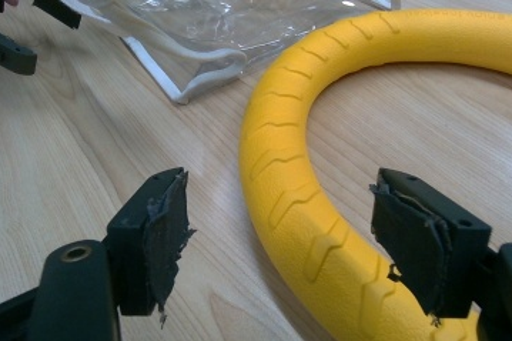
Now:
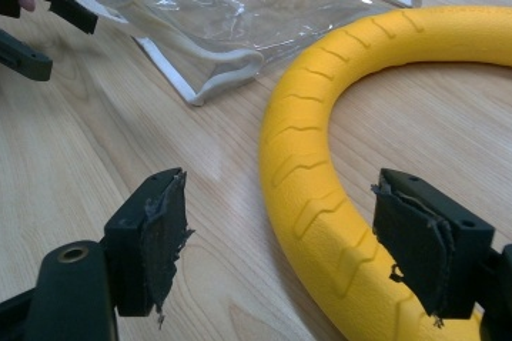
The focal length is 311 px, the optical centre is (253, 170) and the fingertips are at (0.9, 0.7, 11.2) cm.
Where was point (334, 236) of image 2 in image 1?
[306, 224]
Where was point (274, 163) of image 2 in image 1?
[252, 157]
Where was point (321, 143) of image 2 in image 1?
[298, 138]
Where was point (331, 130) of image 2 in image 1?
[310, 127]
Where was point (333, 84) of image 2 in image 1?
[311, 83]
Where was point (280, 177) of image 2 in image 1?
[257, 171]
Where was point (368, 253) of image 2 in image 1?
[338, 240]
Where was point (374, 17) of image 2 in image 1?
[352, 19]
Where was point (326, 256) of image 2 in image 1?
[299, 244]
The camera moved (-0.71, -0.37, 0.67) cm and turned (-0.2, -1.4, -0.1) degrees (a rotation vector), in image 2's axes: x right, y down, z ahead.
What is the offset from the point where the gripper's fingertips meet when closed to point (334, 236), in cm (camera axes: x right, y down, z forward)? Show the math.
In image 1: (306, 224)
Lens distortion: small
Corrected for the turn = (306, 224) rotated by (0.2, 1.4, 0.1) degrees = (314, 223)
Disparity in x = 314 - 334 = -20 px
Pixels from centre = 314 - 253 = 61 px
Depth = (focal length * move right - pixels from centre * move ahead) / disparity = (311 * (-0.71) - 61 * 0.67) / (-20) = (-220.81 - 40.87) / (-20) = -261.68 / (-20) = 13.1 cm
Right of the camera = (x - centre x) * depth / focal length = (334 - 253) * 13.1 / 311 = 3.4 cm
Down from the camera = (y - centre y) * depth / focal length = (236 - 170) * 13.1 / 311 = 2.8 cm
From the fingertips = (right, down, depth) - fingertips = (3.4, 2.8, 13.1) - (0.9, 0.7, 11.2) = (2.5, 2.1, 1.9) cm
Between the fingers? no
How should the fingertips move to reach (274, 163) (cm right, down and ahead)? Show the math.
In image 1: (252, 157)
Lens distortion: small
Corrected for the turn = (252, 157) rotated by (0.2, 1.4, 0.1) degrees = (260, 156)
Disparity in x = 260 - 274 = -14 px
Pixels from centre = 260 - 253 = 7 px
Depth = (focal length * move right - pixels from centre * move ahead) / disparity = (311 * (-0.71) - 7 * 0.67) / (-14) = (-220.81 - 4.69) / (-14) = -225.5 / (-14) = 16.1 cm
Right of the camera = (x - centre x) * depth / focal length = (274 - 253) * 16.1 / 311 = 1.1 cm
Down from the camera = (y - centre y) * depth / focal length = (163 - 170) * 16.1 / 311 = -0.4 cm
From the fingertips = (right, down, depth) - fingertips = (1.1, -0.4, 16.1) - (0.9, 0.7, 11.2) = (0.2, -1.1, 4.9) cm
Between the fingers? no
